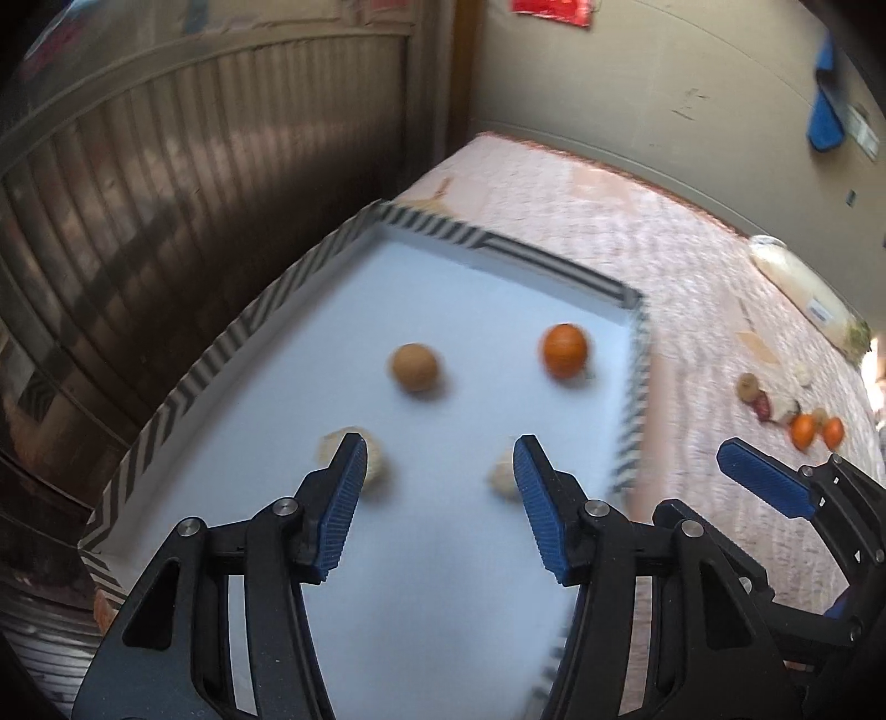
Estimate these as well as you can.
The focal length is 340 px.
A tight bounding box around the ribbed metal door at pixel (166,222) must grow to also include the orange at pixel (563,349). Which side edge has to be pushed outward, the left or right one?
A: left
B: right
B
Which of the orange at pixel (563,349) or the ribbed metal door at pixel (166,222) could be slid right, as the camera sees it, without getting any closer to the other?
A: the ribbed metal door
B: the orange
B
